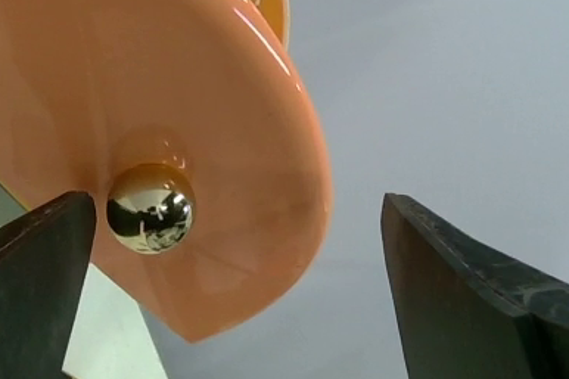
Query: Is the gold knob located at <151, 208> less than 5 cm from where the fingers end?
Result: yes
